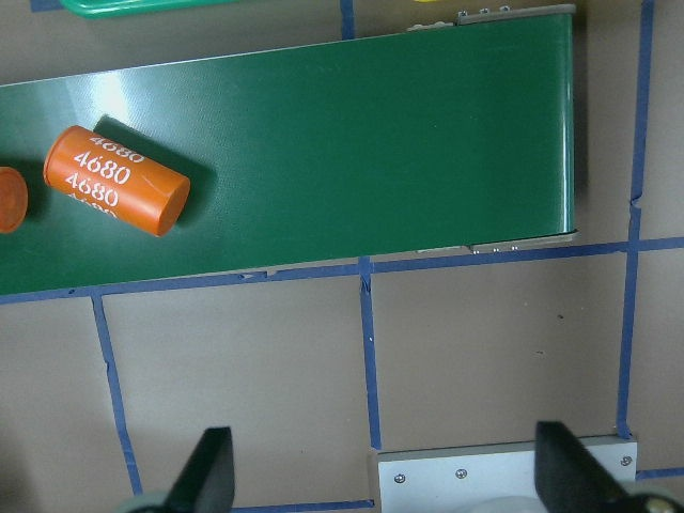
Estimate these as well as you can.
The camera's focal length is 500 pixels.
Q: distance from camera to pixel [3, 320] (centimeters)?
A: 45.6 centimeters
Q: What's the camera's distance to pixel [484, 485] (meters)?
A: 0.489 meters
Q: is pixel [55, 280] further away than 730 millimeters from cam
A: No
